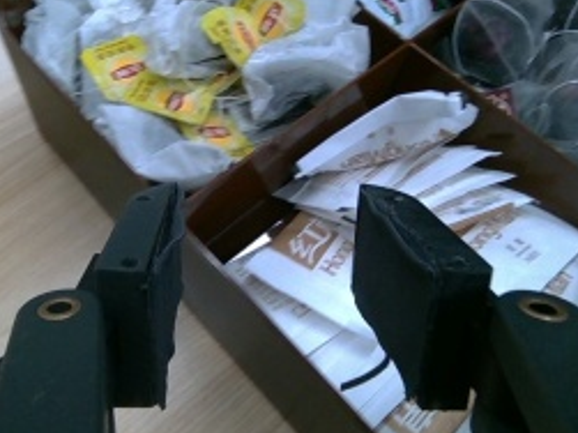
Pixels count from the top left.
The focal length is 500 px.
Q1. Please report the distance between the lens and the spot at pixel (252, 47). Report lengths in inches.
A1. 7.9 in.

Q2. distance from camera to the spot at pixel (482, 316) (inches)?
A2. 3.0 in.

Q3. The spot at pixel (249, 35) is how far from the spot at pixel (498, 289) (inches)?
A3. 5.2 in.

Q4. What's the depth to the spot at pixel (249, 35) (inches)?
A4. 8.0 in.

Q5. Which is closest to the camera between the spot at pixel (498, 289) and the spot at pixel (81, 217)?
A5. The spot at pixel (498, 289).

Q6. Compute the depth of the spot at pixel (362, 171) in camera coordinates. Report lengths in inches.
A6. 7.9 in.

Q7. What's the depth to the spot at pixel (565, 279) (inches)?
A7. 7.3 in.

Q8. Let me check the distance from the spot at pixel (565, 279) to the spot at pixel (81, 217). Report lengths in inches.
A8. 7.2 in.

